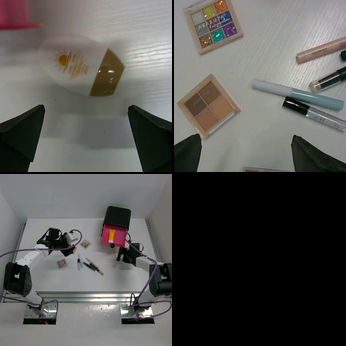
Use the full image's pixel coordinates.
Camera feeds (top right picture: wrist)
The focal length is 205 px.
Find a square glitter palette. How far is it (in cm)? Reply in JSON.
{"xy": [213, 21], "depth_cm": 29.5}
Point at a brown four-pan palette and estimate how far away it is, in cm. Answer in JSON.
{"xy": [209, 106], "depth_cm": 29.3}
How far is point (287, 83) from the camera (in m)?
0.283
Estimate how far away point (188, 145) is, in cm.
12.3
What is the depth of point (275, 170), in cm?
28.1
